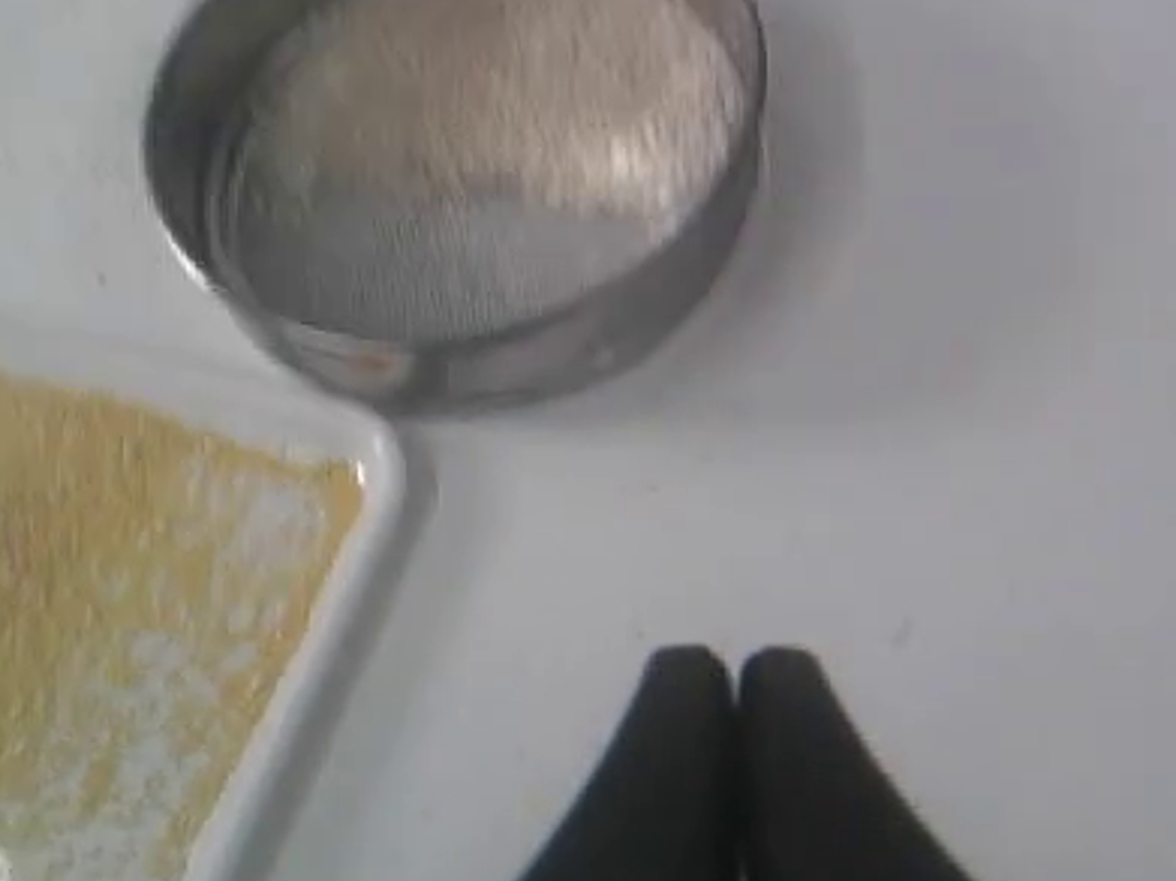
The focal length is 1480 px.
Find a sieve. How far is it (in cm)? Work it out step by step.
Position in the image: (479, 287)
Edge pixels: (145, 138), (756, 138)
Size in the image = 756 - 145 = 611 px
Physical size ~ 21.0 cm
Depth = focal length * physical size / size in the image = 1480 * 21.0 / 611 = 50.9 cm
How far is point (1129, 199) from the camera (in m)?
0.510
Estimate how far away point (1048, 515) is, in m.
0.449
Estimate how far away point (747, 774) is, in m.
0.096
